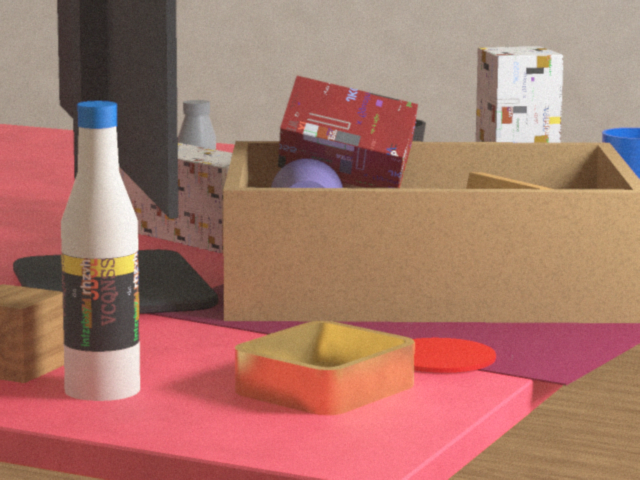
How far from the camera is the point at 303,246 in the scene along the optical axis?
1800mm

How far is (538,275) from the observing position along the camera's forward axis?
71.09 inches

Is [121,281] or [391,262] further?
[391,262]

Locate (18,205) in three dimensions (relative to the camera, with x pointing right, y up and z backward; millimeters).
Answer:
(-348, 40, -2321)

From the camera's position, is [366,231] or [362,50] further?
[362,50]

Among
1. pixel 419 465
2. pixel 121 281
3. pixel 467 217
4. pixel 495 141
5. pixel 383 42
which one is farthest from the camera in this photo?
pixel 383 42

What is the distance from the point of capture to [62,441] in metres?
1.492

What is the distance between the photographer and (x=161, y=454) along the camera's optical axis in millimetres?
1458

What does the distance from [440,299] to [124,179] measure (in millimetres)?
502

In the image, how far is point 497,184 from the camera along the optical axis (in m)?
1.858

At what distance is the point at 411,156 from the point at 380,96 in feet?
0.295

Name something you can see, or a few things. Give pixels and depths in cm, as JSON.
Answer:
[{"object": "coaster", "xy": [451, 355], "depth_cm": 169.3}, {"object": "box", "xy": [348, 132], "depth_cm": 194.8}]

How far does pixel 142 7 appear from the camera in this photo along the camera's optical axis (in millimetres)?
1682

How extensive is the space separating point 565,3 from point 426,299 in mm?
3365

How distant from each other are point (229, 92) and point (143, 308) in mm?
3283

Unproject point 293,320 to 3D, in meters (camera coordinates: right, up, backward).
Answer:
(-0.024, -0.073, -1.815)

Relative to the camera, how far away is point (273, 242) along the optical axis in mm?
1799

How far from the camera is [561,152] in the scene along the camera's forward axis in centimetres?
203.2
